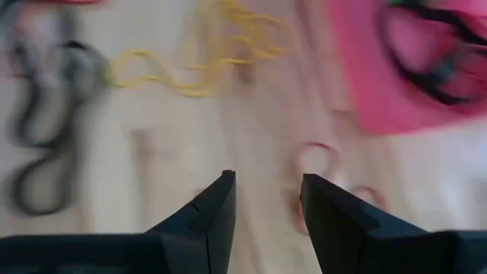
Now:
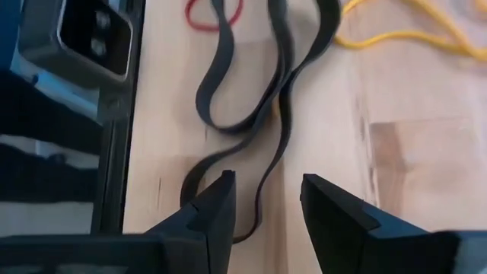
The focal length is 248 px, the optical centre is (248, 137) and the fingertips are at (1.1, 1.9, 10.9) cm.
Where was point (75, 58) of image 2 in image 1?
out of view
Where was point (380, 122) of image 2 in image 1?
[135, 129]
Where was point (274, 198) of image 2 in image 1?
[76, 186]
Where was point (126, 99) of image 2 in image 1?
out of view
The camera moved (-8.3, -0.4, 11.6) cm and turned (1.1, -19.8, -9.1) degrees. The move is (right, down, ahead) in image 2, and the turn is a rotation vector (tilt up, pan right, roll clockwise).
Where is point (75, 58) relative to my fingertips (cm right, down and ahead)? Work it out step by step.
Match in image 1: out of view, so can't triangulate
Depth by eye ≈ 11.9 cm
Right of the camera = (x − centre x) × depth / focal length = (75 − 248) × 11.9 / 248 = -8.3 cm
Down from the camera = (y − centre y) × depth / focal length = (58 − 137) × 11.9 / 248 = -3.8 cm
From the fingertips = (right, down, depth) − fingertips = (-8.3, -3.8, 11.9) − (1.1, 1.9, 10.9) = (-9.4, -5.7, 1.0) cm
Would closing now pinch that exact spot? no
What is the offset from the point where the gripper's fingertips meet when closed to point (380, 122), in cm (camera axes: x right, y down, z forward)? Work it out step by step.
Match in image 1: (135, 129)
Lens distortion: small
Corrected for the turn = (135, 129) rotated by (-1.1, 19.8, 9.1) degrees = (229, 125)
Parallax in x = 229 − 380 = -151 px
Pixels from centre = 229 − 248 = -19 px
Depth = (focal length × move right − pixels from centre × move ahead) / parallax = (248 × (-8.3) − (-19) × 11.6) / (-151) = (-2058.4 − (-220.4)) / (-151) = -1838 / (-151) = 12.2 cm
Right of the camera = (x − centre x) × depth / focal length = (380 − 248) × 12.2 / 248 = 6.5 cm
Down from the camera = (y − centre y) × depth / focal length = (122 − 137) × 12.2 / 248 = -0.7 cm
From the fingertips = (right, down, depth) − fingertips = (6.5, -0.7, 12.2) − (1.1, 1.9, 10.9) = (5.4, -2.6, 1.3) cm
Would closing now pinch that exact spot? no
